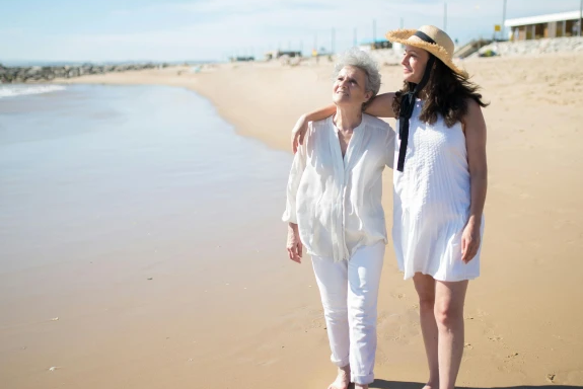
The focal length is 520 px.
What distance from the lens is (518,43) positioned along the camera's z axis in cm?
4038

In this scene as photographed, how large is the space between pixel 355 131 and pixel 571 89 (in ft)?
38.8

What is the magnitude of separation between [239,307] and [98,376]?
1.16 m

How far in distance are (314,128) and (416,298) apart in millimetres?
1808

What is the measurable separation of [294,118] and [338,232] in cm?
1176

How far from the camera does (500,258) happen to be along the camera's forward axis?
4.53 meters

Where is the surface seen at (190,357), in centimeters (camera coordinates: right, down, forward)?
(-67, 107, 344)

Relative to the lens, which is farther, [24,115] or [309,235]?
[24,115]

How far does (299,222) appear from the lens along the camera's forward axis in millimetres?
2958

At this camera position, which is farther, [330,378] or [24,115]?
[24,115]

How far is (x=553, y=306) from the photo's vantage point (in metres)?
3.71

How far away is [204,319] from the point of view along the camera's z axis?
3918 mm

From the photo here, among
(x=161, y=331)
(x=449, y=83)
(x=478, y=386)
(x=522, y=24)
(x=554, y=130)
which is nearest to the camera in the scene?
(x=449, y=83)

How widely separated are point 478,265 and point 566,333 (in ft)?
4.50

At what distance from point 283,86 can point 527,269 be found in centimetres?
2288

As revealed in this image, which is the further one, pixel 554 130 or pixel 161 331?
pixel 554 130

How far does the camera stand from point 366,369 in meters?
2.76

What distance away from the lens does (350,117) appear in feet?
9.21

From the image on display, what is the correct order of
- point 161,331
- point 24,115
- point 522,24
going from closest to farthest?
point 161,331 < point 24,115 < point 522,24

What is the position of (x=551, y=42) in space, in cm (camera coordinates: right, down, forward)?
(1795, -1055, 3517)

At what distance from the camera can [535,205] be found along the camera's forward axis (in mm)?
5728

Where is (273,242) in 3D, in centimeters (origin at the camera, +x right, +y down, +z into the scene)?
(-19, 50, 539)

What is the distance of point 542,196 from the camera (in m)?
5.97
